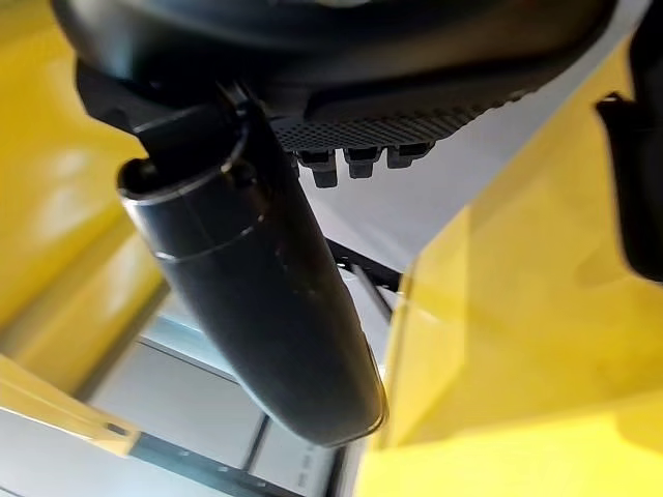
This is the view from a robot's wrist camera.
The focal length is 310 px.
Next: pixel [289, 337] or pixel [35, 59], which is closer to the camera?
Pixel [289, 337] is in front.
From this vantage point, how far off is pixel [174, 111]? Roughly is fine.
That's 0.06m.
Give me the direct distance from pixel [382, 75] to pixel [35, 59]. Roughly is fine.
roughly 0.19m
